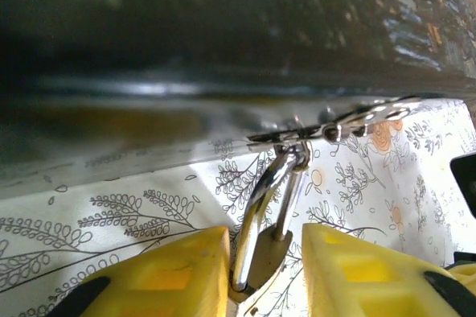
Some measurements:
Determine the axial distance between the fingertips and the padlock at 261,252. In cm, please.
0.8 cm
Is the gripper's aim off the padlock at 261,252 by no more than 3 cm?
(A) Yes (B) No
(A) Yes
